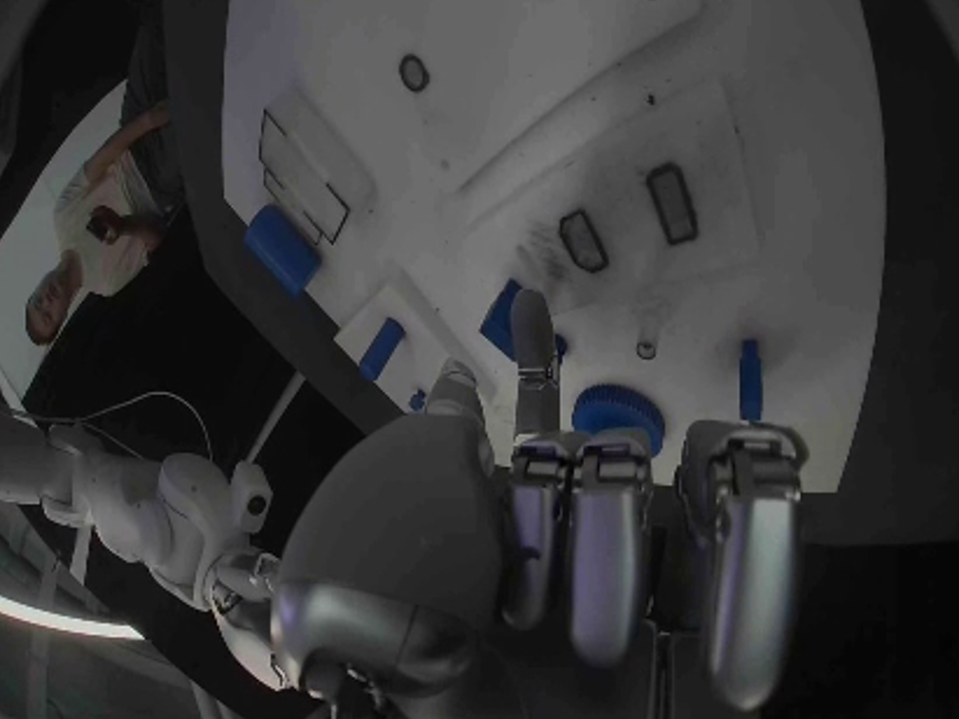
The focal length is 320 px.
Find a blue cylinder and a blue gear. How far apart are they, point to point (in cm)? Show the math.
Blue cylinder: at (269, 236), depth ≈ 19.2 cm
Blue gear: at (603, 405), depth ≈ 17.7 cm
Gap in the image plane ≈ 25.1 cm
Depth gap = 19.2 - 17.7 = 1.5 cm
Straight-line distance = √(gap in the image plane² + depth gap²) = √(25.1² + 1.5²) = 25.1 cm
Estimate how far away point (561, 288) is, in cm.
13.7
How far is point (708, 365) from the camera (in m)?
0.13
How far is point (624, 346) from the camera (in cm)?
15.3
